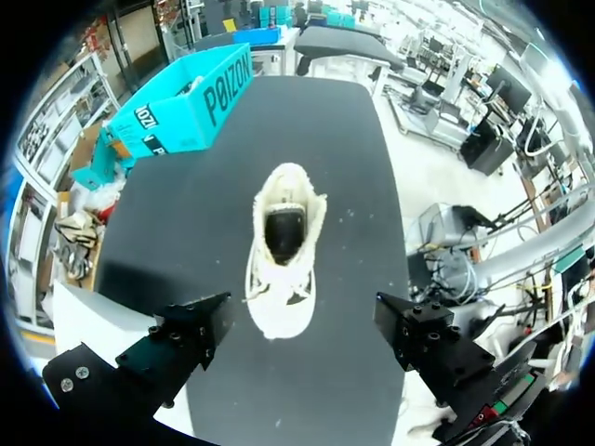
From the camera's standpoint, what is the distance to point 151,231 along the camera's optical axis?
306mm

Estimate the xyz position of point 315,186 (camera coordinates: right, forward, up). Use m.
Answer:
(0.025, 0.363, 0.078)

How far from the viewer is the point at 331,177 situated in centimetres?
37.5

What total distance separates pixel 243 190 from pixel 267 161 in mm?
84

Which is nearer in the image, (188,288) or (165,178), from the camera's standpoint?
(188,288)

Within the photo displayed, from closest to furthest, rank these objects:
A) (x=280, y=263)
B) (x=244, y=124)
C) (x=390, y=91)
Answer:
(x=280, y=263), (x=244, y=124), (x=390, y=91)

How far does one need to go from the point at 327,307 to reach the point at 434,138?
6.481ft

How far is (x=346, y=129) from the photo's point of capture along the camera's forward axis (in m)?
0.441

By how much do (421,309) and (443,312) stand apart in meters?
0.011

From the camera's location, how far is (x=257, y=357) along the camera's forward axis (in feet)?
0.793

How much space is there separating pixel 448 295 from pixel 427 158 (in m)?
1.238

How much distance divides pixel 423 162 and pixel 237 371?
182.9 cm

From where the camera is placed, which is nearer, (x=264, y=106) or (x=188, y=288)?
(x=188, y=288)

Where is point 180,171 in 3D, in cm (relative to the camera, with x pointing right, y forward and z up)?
(-26.9, 36.4, 12.6)

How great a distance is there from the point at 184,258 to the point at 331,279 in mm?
250

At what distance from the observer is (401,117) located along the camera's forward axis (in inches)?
60.69

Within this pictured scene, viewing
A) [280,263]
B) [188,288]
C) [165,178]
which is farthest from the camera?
[165,178]

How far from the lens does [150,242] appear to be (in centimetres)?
29.8

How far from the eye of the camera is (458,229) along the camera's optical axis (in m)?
0.828

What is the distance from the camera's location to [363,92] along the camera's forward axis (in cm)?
54.6

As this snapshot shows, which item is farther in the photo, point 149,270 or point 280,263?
point 149,270

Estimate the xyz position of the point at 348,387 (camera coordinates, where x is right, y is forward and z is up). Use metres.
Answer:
(0.072, 0.226, -0.250)

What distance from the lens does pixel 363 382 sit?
0.756 ft
